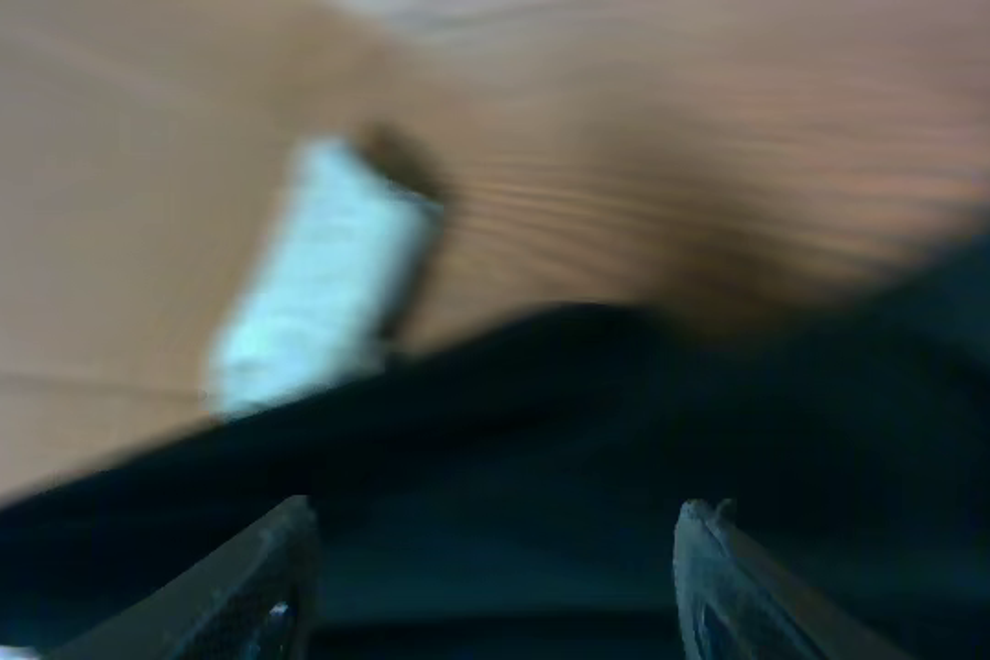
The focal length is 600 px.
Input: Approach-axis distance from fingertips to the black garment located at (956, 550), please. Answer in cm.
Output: The black garment located at (956, 550) is 7.6 centimeters ahead.
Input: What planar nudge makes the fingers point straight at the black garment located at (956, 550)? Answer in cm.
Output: Go 15.2 centimeters to the right and 7.8 centimeters down.
